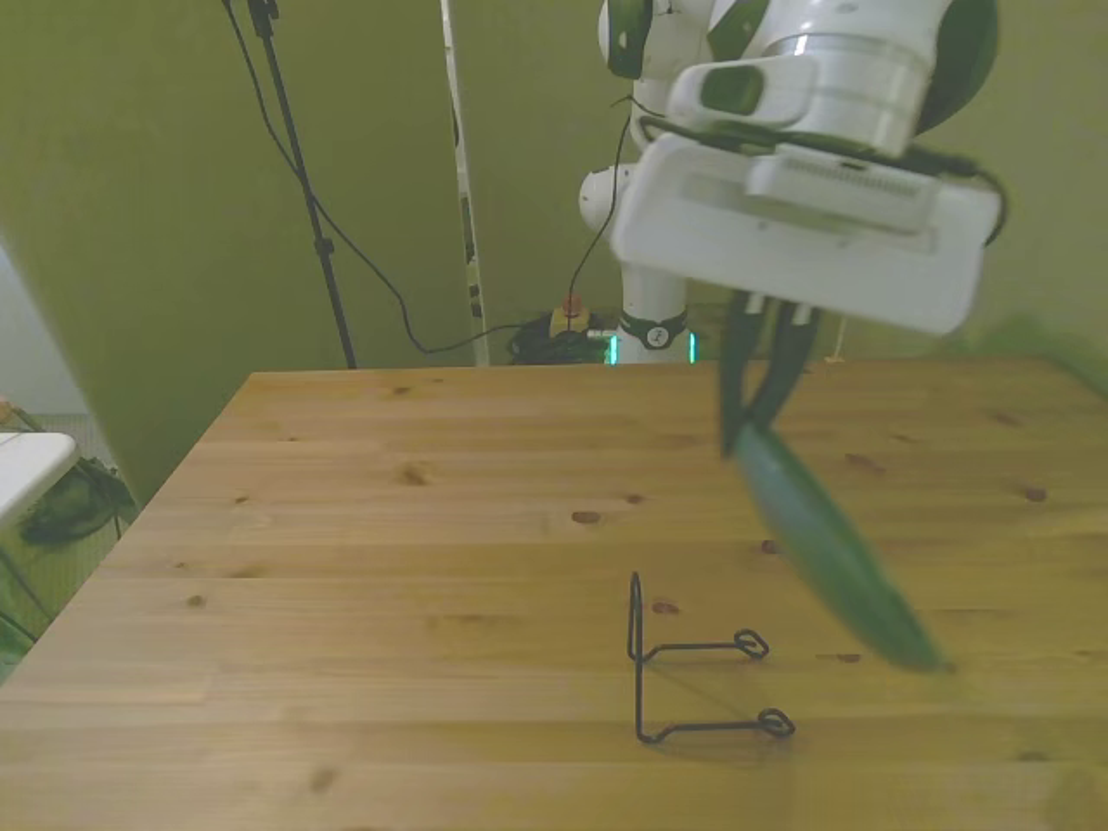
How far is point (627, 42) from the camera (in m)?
0.741
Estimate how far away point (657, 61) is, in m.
0.758
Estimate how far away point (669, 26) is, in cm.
72.6
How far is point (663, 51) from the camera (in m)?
0.746
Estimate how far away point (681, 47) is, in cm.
74.2
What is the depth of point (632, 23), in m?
0.726
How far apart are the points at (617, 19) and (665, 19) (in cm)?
5.2
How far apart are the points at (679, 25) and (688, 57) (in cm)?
3.8
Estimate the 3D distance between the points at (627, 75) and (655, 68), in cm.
3.4
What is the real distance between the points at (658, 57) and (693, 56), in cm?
3.8
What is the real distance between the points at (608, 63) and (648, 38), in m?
0.055
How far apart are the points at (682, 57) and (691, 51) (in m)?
0.011
